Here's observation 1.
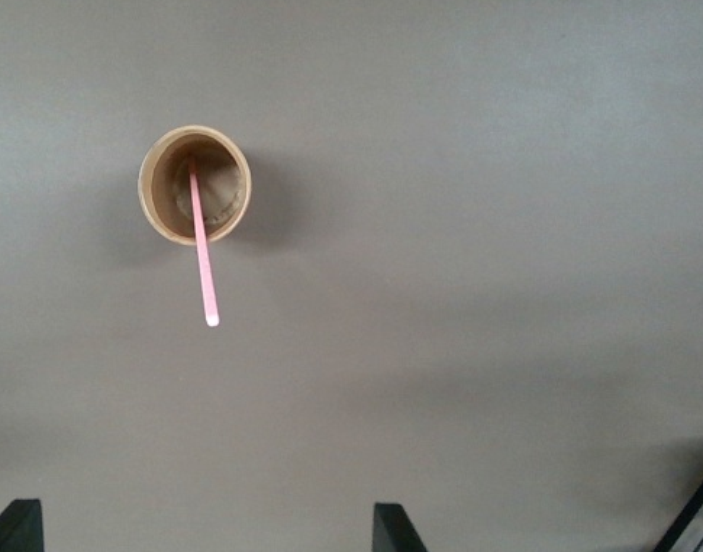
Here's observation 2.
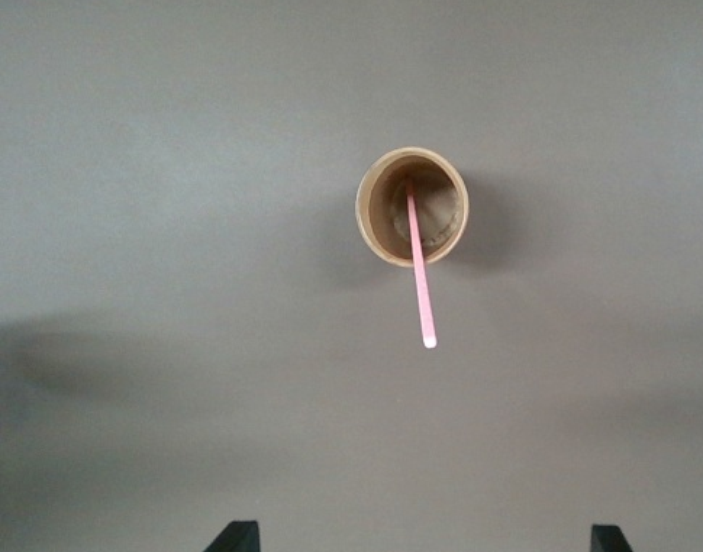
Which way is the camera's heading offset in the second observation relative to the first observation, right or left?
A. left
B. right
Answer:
A
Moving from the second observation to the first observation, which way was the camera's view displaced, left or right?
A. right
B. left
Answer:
A
